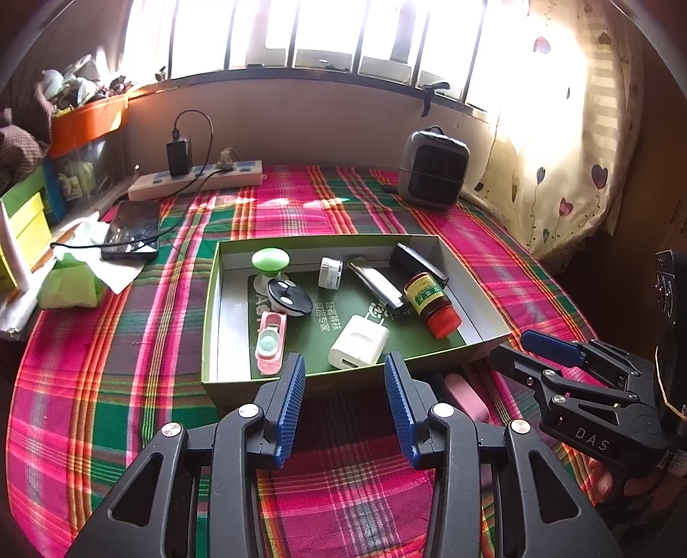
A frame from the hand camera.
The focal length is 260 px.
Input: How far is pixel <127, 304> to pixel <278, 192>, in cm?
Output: Somewhere around 28.7 cm.
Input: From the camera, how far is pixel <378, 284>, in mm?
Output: Roughly 251 mm from the viewpoint.
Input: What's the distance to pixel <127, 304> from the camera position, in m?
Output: It's about 0.199 m away.
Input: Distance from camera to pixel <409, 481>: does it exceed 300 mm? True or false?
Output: False
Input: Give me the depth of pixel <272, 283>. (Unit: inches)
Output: I'd estimate 8.4 in.
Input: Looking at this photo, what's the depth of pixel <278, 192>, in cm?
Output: Roughly 39.9 cm.
